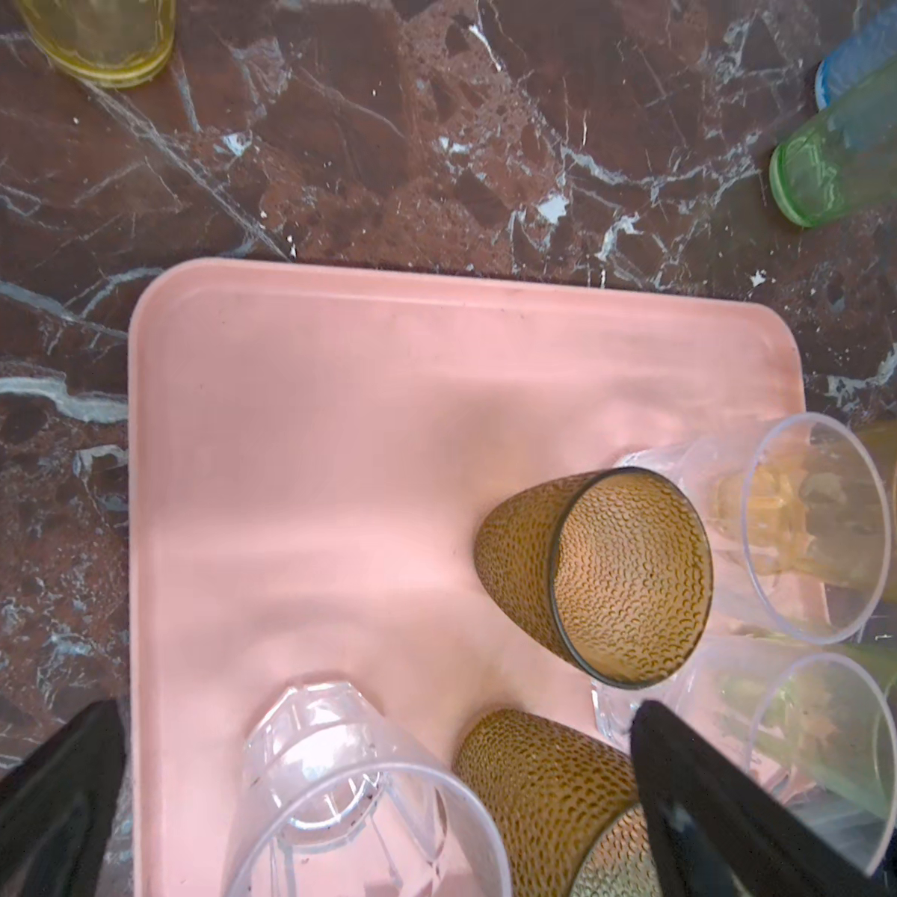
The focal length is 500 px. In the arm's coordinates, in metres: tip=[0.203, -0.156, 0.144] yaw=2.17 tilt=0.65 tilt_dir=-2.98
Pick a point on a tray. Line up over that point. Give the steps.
Tray: at (366, 434)
Going straight down, the gripper lands at: (281, 606)
Error right in the image: about 0.038 m
Error up in the image: about 0.072 m
Image right, in the arm's axes = (cos(yaw), sin(yaw)) = (cos(2.17), sin(2.17)) = (-0.564, 0.826)
Image up, in the arm's axes = (-sin(yaw), cos(yaw)) = (-0.826, -0.564)
Move = error right * image right + error up * image up = 0.038 * (-0.564, 0.826) + 0.072 * (-0.826, -0.564) = (-0.081, -0.009) m
Target = tip + move = (0.203, -0.156) + (-0.081, -0.009) = (0.122, -0.165) m
Length of the move = sqrt((-0.081)^2 + (-0.009)^2) = 0.081 m
Lined up before the move (within 0.02 m)? 0.081 >= 0.02, so no
